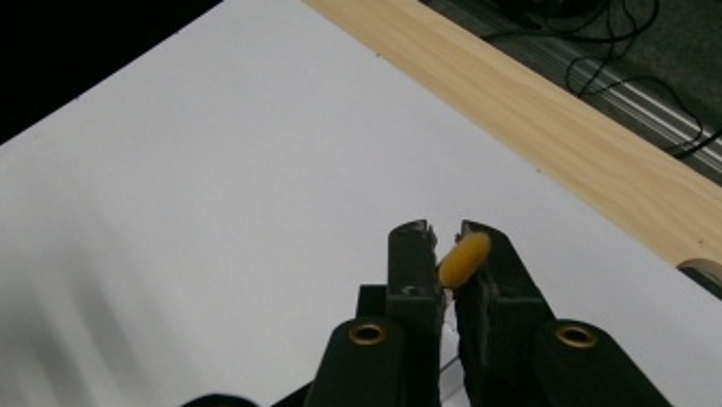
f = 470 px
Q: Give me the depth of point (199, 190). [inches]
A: 17in.
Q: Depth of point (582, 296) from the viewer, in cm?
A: 32cm.
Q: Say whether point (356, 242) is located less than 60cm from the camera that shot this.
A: Yes.
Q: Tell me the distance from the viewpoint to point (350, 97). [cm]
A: 45cm.
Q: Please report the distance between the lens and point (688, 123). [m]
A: 1.15m.
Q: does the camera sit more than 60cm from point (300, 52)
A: No.
